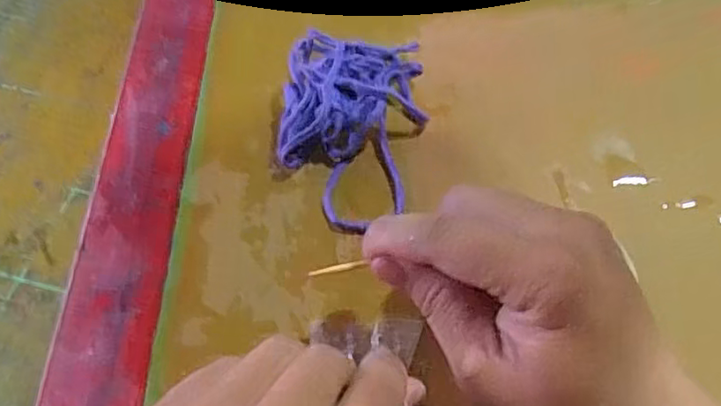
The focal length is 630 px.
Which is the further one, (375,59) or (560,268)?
(375,59)

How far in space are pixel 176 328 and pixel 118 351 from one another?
23 millimetres

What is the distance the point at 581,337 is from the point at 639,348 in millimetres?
19

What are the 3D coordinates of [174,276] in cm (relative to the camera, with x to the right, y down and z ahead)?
(-7.8, 3.1, 26.1)

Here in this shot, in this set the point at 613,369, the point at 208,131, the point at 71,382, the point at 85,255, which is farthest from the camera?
the point at 208,131

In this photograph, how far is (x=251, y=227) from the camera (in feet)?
0.89

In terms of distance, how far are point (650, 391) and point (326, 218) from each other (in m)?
0.14

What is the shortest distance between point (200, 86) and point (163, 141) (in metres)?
0.04

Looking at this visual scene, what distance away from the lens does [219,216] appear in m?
0.28

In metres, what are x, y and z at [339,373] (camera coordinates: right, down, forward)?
(-0.006, 0.049, 0.181)

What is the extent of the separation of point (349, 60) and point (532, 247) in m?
0.14

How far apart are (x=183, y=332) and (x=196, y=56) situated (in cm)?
14.9

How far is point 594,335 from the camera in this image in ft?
0.58

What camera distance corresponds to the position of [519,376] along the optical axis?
18.5 centimetres

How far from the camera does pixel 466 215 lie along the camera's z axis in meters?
0.20

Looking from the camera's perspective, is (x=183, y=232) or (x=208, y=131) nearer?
(x=183, y=232)

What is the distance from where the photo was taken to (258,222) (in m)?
0.27

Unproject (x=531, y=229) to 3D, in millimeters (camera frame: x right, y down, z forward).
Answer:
(53, 8, 192)

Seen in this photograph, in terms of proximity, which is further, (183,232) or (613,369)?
(183,232)

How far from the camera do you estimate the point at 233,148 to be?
0.29m

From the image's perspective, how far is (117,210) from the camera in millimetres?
279

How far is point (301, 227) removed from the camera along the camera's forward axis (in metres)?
0.27

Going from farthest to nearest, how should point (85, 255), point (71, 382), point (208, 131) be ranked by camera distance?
point (208, 131), point (85, 255), point (71, 382)
